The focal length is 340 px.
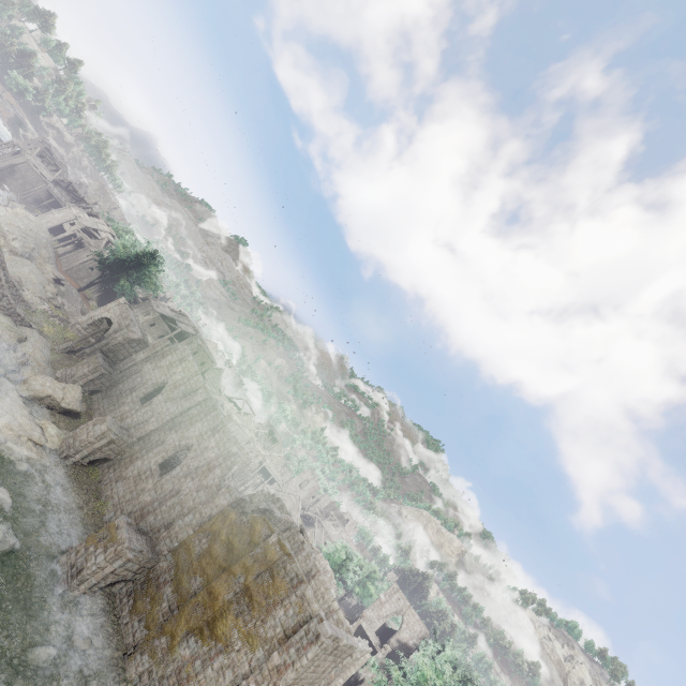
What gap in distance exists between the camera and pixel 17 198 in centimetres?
6662

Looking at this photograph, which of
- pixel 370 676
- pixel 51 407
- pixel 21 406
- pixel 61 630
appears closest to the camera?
pixel 61 630

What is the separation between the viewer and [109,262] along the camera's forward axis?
182 ft

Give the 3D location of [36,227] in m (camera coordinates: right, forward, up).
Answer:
(-47.54, 53.28, 17.90)

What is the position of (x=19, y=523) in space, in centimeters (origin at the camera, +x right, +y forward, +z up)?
(-1789, 1898, -1000)

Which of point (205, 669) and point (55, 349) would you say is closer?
point (205, 669)

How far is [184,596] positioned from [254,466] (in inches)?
2162

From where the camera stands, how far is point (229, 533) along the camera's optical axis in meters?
21.5

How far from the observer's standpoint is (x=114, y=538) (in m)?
19.5

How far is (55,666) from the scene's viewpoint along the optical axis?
15.6m

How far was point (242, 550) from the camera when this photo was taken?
20.8 metres

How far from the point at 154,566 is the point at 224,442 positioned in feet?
27.9

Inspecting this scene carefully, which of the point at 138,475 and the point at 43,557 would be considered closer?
the point at 43,557

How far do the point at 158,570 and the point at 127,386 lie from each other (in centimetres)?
1802

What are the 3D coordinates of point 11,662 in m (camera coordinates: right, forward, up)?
(-13.91, 14.38, -13.42)

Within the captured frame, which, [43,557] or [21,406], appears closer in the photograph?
[43,557]

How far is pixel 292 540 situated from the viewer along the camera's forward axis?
97.5ft

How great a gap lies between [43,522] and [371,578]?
47715mm

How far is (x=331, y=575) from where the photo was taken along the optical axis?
1420 inches

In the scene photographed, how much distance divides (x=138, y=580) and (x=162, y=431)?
10647 mm

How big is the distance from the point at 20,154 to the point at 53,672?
94.6 m

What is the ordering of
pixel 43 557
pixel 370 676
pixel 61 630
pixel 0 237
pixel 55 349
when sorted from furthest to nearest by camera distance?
pixel 0 237 > pixel 370 676 > pixel 55 349 > pixel 43 557 > pixel 61 630

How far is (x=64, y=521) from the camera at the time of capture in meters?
21.5
